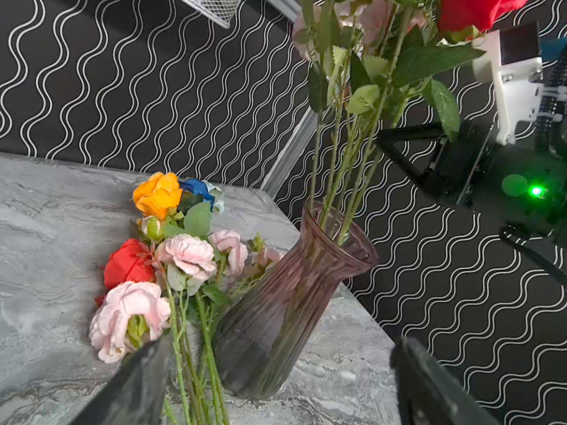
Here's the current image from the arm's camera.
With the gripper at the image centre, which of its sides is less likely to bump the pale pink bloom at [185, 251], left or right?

right

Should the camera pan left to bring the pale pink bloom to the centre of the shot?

yes

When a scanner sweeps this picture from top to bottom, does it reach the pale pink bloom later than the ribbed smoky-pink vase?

no

